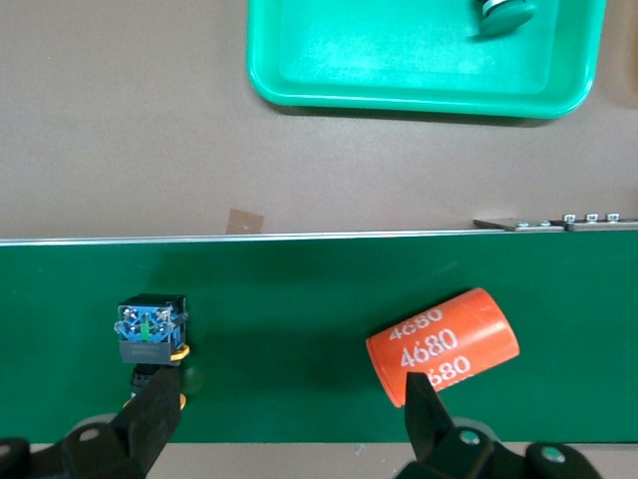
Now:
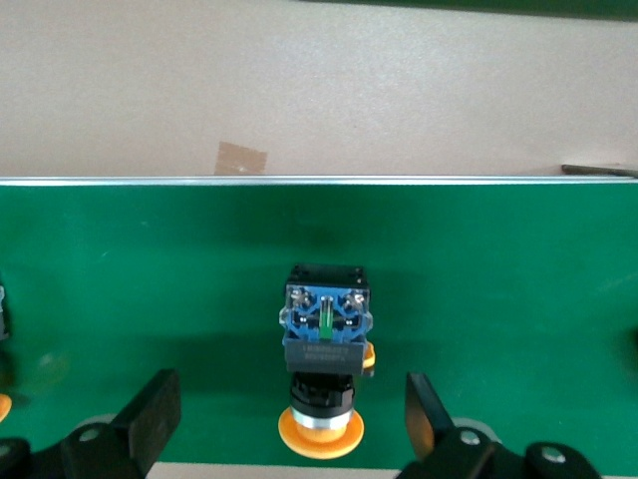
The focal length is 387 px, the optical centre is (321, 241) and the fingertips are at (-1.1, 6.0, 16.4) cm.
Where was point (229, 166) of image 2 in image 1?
[237, 225]
